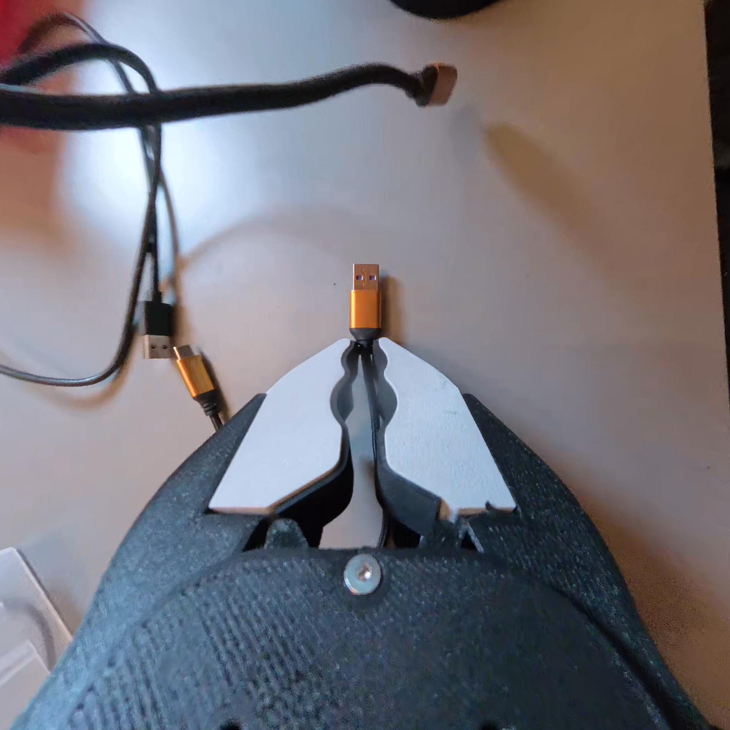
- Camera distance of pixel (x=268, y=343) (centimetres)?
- Approximately 16 cm.
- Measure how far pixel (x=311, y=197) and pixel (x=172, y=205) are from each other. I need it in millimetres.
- Approximately 80 mm.
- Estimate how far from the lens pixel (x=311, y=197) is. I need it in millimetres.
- Approximately 153 mm.
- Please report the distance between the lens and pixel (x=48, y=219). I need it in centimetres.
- Approximately 18 cm.
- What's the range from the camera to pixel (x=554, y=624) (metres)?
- Approximately 0.04 m.
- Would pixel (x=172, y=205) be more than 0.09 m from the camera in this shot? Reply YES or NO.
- YES.
